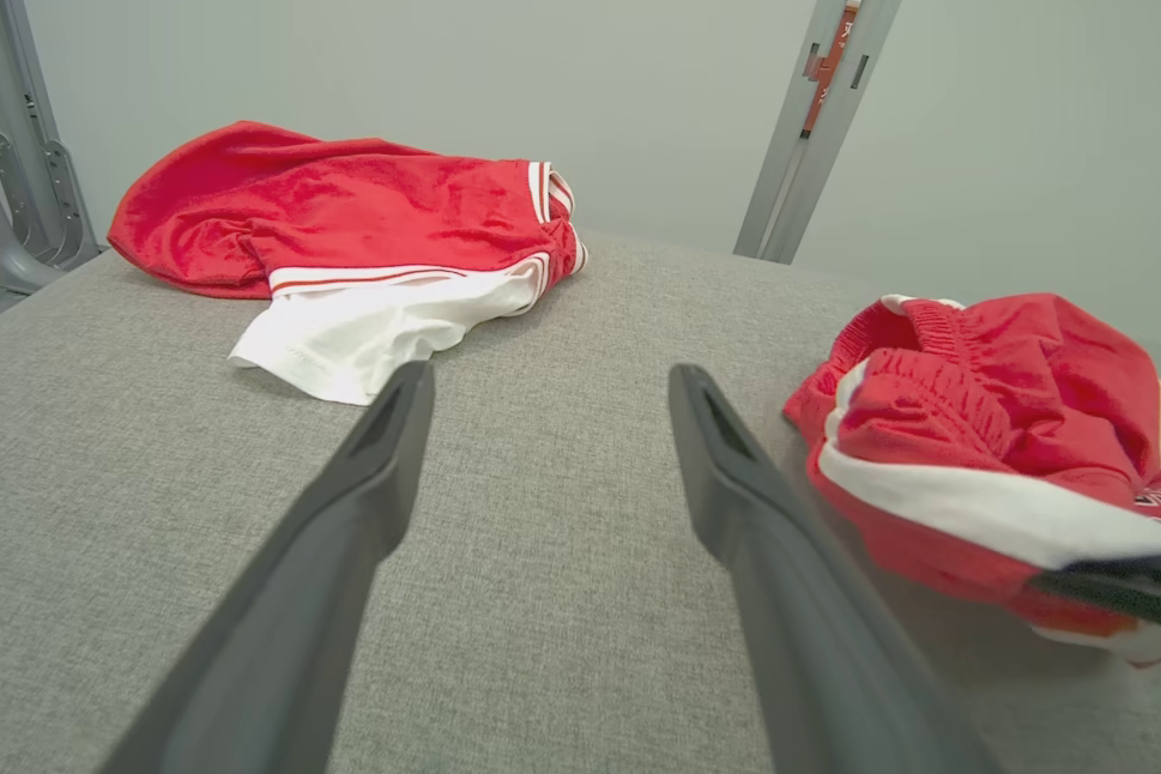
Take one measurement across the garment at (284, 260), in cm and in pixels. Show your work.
Real size ≈ 24.7 cm
Edges: (108, 236), (540, 295)
Size in the image = √((540 − 108)² + (295 − 236)²) = 436 px
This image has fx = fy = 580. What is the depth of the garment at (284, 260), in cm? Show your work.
Depth = focal length × real size ÷ size in the image = 580 × 24.7 ÷ 436 = 32.9 cm
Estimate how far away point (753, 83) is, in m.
0.665
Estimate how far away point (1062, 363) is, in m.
0.239
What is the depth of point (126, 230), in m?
0.327
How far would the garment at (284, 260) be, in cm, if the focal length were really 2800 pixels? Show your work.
Depth = focal length × real size ÷ size in the image = 2800 × 24.7 ÷ 436 = 158.6 cm
